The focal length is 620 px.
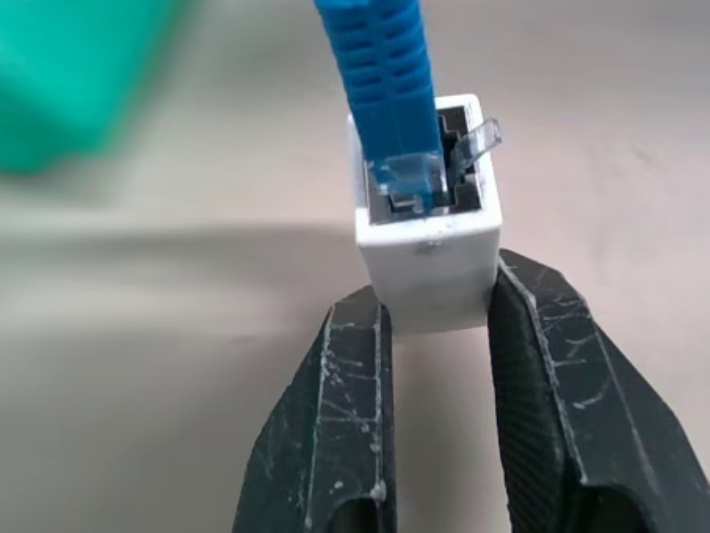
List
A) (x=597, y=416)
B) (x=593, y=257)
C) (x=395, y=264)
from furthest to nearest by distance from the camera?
(x=593, y=257) > (x=395, y=264) > (x=597, y=416)

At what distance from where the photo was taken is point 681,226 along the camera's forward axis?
0.114 m

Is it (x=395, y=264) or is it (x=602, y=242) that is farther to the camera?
(x=602, y=242)

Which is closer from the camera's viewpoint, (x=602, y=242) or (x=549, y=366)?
(x=549, y=366)

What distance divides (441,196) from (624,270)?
0.160 ft

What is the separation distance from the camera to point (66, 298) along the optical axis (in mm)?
113

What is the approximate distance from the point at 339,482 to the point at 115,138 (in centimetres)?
9.7

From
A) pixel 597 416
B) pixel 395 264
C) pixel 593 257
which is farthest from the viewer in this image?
pixel 593 257

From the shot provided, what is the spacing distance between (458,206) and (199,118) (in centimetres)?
7.3

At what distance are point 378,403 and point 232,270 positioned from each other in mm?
53

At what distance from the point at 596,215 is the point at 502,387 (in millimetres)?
52

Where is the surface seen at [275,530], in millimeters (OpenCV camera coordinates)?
(-7, 25, 58)

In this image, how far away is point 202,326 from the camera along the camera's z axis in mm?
106

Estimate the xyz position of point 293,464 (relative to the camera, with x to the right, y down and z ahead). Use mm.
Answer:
(-6, 20, 62)

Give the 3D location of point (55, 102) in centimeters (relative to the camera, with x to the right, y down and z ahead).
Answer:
(-5.2, -2.9, 10.9)

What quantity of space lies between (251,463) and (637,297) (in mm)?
74

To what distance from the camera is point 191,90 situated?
13.6cm

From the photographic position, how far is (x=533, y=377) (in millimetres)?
67

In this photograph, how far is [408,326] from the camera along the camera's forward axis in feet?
0.317

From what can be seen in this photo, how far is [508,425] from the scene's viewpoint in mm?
74

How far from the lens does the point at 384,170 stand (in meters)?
0.075

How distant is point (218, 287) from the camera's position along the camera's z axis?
0.360 feet

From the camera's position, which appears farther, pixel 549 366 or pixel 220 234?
pixel 220 234
